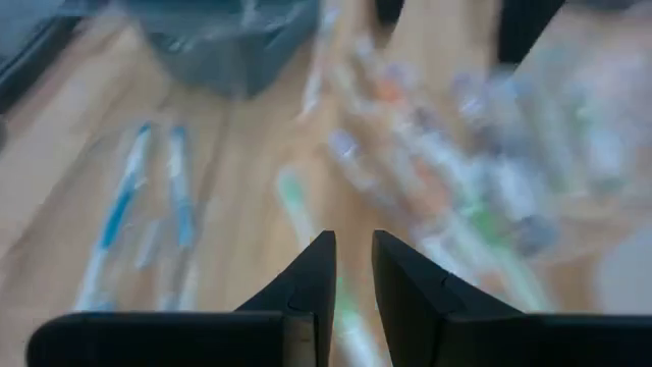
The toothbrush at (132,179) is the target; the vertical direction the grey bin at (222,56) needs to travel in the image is down.
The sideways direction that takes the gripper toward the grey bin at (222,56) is left.
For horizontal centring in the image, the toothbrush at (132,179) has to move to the right.
